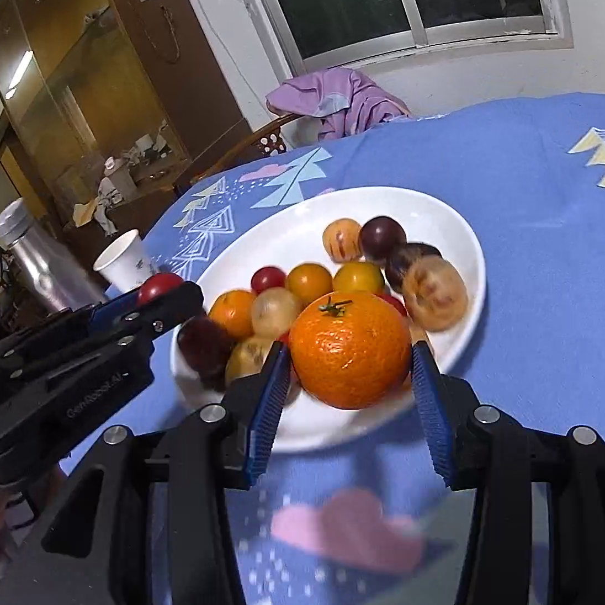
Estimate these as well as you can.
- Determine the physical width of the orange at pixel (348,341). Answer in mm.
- 41 mm.
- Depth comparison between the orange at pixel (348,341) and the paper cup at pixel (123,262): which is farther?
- The paper cup.
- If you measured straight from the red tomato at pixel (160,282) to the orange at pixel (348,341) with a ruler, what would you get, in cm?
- 12.4 cm.
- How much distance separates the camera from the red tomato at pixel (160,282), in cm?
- 16.9 cm.
